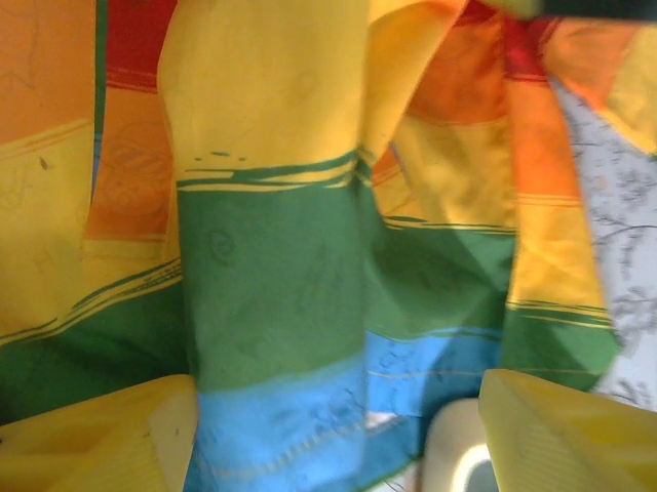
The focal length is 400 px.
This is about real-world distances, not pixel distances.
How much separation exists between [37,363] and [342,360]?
0.089m

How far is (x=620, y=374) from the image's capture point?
9.46 inches

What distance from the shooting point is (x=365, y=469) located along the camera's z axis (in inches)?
6.66

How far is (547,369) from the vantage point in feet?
0.652

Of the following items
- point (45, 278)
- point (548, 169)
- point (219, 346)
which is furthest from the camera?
point (548, 169)

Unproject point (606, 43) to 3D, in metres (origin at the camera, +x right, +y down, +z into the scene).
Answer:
(0.185, -0.137, 0.266)

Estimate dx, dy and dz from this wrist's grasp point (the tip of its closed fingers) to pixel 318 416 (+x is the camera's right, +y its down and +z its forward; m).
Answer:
(-0.005, 0.010, 0.010)

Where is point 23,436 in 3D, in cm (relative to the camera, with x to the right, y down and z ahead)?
(-5.2, 3.2, 6.7)

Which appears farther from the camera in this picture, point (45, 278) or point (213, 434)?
point (45, 278)

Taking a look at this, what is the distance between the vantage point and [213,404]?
9.7 cm

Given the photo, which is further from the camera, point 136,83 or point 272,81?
point 136,83

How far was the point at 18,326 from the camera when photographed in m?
0.116

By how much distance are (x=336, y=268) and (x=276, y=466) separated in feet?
0.180

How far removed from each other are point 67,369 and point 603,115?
1.041 ft

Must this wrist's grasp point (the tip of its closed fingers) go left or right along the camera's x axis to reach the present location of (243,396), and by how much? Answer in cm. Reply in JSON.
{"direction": "left", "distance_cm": 2.3}

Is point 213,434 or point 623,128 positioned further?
point 623,128

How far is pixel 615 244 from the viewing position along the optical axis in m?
0.251

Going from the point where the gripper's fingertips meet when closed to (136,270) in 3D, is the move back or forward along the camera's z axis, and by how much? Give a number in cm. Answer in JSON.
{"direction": "forward", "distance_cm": 3.5}

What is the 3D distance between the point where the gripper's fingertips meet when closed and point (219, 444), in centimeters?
3.5

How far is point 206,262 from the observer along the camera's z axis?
0.302 feet

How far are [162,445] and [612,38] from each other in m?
0.346

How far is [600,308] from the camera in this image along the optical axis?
20.3 cm

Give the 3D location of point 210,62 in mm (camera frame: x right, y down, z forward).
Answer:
(-26, -39, 85)

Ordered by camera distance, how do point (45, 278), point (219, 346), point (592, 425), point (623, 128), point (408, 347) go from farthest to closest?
1. point (623, 128)
2. point (408, 347)
3. point (45, 278)
4. point (219, 346)
5. point (592, 425)

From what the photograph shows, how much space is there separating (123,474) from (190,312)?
0.038 meters

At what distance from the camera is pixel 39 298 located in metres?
0.120

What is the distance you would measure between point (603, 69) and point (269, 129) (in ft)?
0.908
